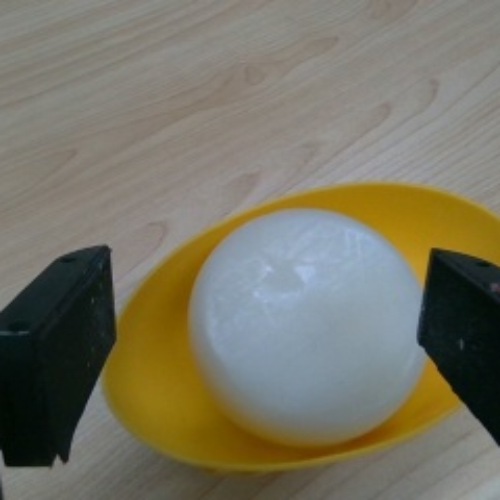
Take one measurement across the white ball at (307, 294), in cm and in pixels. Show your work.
Real size ≈ 6.2 cm
Edge pixels: (307, 209), (307, 440)
Size in the image = 440 − 209 = 231 px
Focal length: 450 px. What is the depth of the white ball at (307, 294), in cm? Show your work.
Distance = focal length × real size / size in the image = 450 × 6.2 / 231 = 12.1 cm
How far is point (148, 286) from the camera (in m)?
0.135
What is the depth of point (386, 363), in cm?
11.2
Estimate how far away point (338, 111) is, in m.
0.235
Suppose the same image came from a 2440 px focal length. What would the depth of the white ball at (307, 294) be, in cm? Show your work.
Distance = focal length × real size / size in the image = 2440 × 6.2 / 231 = 65.5 cm
